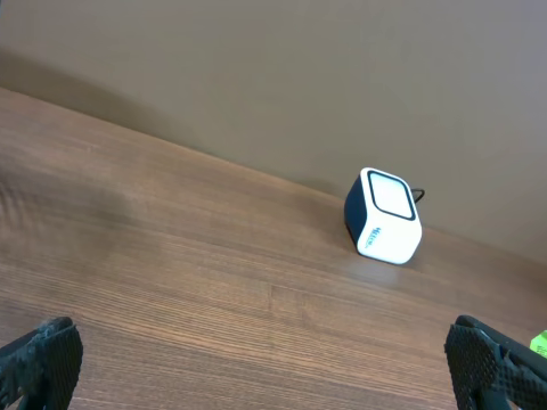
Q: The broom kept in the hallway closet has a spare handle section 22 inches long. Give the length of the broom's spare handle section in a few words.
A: 22 inches
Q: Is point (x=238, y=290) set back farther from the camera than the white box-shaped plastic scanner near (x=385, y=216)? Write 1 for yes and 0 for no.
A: 0
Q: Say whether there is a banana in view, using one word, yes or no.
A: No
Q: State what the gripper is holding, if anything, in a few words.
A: Nothing; it is empty.
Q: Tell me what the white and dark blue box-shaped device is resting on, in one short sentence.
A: The white and dark blue device is resting on a brown wood-grain surface.
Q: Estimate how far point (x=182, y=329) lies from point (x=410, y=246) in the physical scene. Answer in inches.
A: 13.7
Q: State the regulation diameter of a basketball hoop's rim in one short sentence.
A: A regulation basketball rim is 18 inches (about 46 cm) in diameter.
